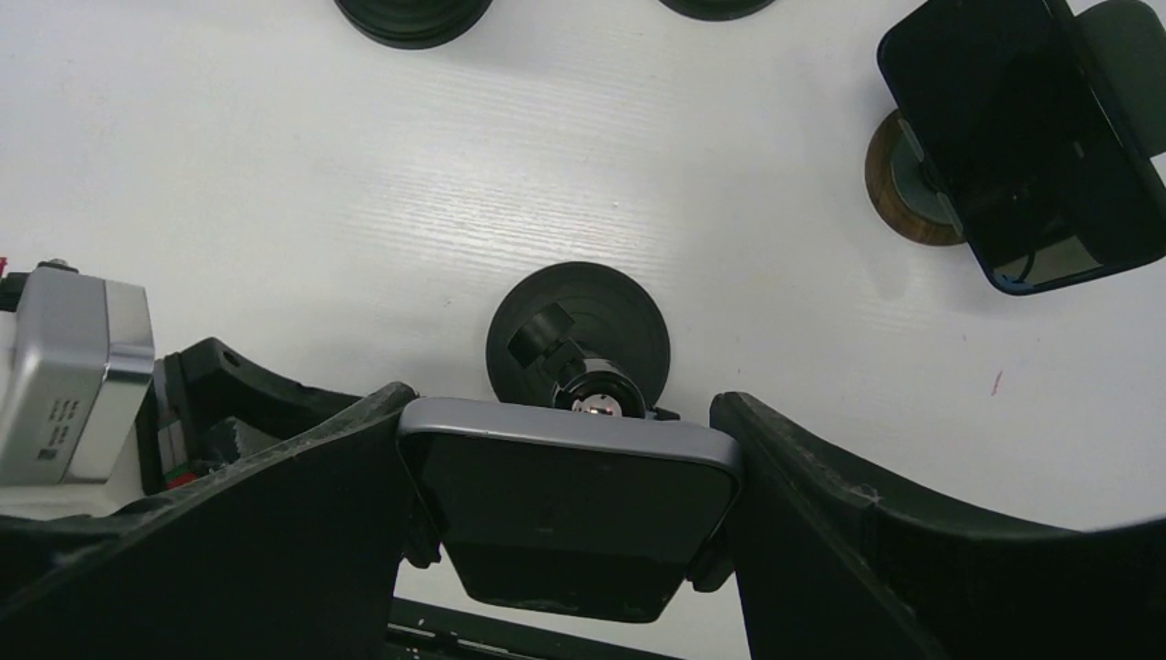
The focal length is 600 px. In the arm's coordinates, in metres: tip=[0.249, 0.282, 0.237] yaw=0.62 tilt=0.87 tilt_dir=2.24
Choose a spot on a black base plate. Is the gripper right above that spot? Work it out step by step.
Black base plate: at (620, 329)
Going straight down, the gripper lands at: (568, 399)
Offset right in the image ≈ 0.016 m
Offset up in the image ≈ 0.016 m
Image right, in the arm's axes = (cos(yaw), sin(yaw)) = (cos(0.62), sin(0.62)) = (0.814, 0.581)
Image up, in the arm's axes = (-sin(yaw), cos(yaw)) = (-0.581, 0.814)
Move = offset right × image right + offset up × image up = 0.016 × (0.814, 0.581) + 0.016 × (-0.581, 0.814) = (0.004, 0.022) m
New position = tip + move = (0.249, 0.282) + (0.004, 0.022) = (0.253, 0.304) m
Length of the move = √(0.004² + 0.022²) = 0.022 m
Lined up (within 0.02 m)? 0.022 ≥ 0.02, so no
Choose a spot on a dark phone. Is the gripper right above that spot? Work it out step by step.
Dark phone: at (1051, 182)
Going straight down, the gripper lands at: (568, 399)
Offset right in the image ≈ 0.211 m
Offset up in the image ≈ 0.085 m
Image right, in the arm's axes = (cos(yaw), sin(yaw)) = (cos(0.62), sin(0.62)) = (0.814, 0.581)
Image up, in the arm's axes = (-sin(yaw), cos(yaw)) = (-0.581, 0.814)
Move = offset right × image right + offset up × image up = 0.211 × (0.814, 0.581) + 0.085 × (-0.581, 0.814) = (0.122, 0.192) m
New position = tip + move = (0.249, 0.282) + (0.122, 0.192) = (0.371, 0.474) m
Length of the move = √(0.122² + 0.192²) = 0.227 m
Lined up (within 0.02 m)? 0.227 ≥ 0.02, so no
